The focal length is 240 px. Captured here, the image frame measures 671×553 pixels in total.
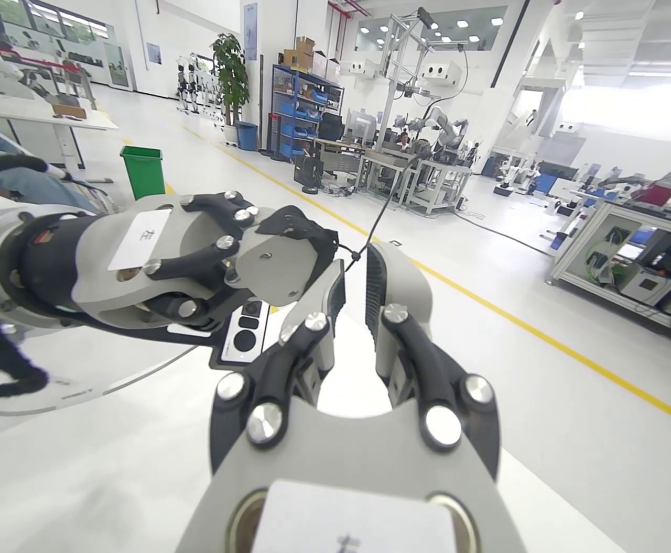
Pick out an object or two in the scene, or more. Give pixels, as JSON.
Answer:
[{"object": "zip tie", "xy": [356, 255]}]

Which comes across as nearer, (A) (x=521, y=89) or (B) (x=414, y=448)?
(B) (x=414, y=448)

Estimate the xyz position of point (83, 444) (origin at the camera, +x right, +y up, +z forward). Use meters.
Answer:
(-0.303, -0.207, 0.257)

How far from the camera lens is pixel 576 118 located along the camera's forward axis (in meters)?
5.10

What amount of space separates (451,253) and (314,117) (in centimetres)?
383.5

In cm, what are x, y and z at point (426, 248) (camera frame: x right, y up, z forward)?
(82.5, 11.7, 271.1)

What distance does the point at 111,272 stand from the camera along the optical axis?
11.1 cm

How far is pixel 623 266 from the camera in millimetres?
2271

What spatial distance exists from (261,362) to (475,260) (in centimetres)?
297.2

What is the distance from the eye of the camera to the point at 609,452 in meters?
1.07

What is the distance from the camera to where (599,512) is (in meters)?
0.86

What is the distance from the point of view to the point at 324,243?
0.408 ft

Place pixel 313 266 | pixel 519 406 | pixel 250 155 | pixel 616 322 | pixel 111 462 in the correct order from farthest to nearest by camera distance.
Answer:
pixel 250 155
pixel 616 322
pixel 519 406
pixel 111 462
pixel 313 266

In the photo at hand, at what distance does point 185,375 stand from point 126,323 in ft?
0.96

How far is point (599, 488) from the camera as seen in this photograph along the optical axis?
3.050 ft

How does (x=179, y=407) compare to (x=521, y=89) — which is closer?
(x=179, y=407)

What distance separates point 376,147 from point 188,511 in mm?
4456

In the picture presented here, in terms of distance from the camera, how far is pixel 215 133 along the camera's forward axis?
5.09 meters
